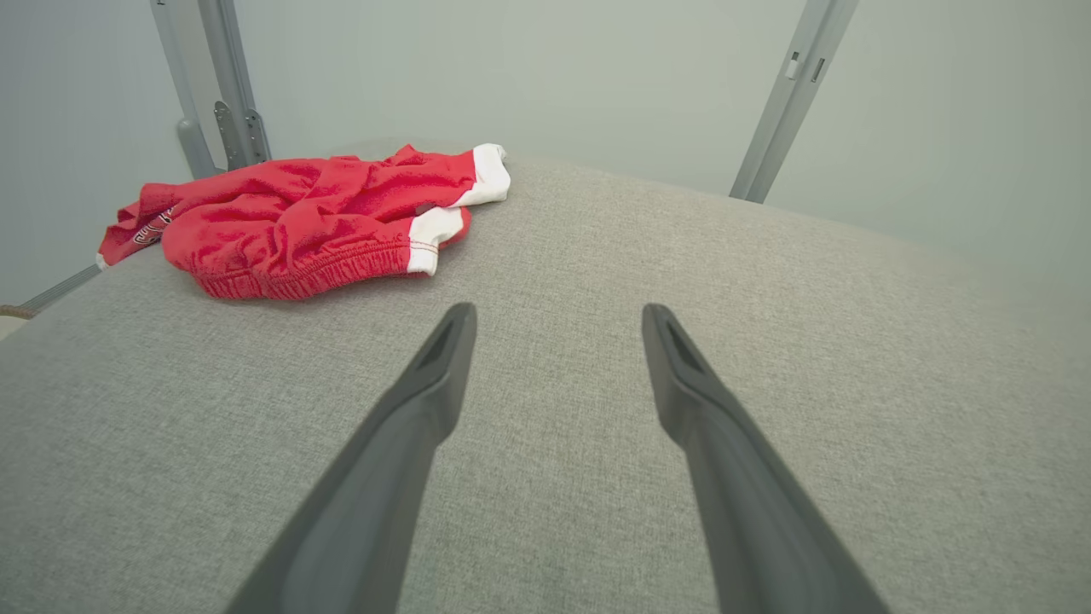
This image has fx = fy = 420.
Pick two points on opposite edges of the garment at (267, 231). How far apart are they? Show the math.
True size ≈ 25.7 cm
Edge pixels: (97, 250), (469, 210)
Size in pixels = √((469 − 97)² + (250 − 210)²) = 374 px
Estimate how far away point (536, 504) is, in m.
0.17
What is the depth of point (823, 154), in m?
0.70
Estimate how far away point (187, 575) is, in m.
0.14
